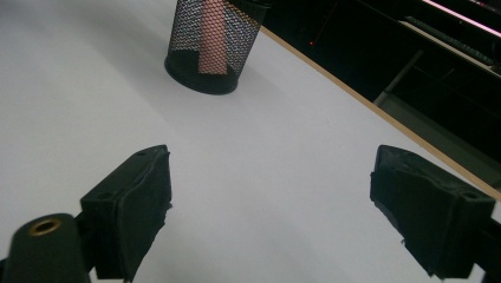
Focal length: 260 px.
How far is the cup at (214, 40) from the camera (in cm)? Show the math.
Actual size ≈ 7.7 cm
Edges: (172, 30), (250, 50)
Size in the image = √((250 - 172)² + (50 - 30)²) = 81 px
Depth = focal length · actual size / size in the image = 260 · 7.7 / 81 = 24.7 cm
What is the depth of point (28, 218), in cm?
12.6
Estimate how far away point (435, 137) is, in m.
1.507
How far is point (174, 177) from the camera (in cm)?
17.6
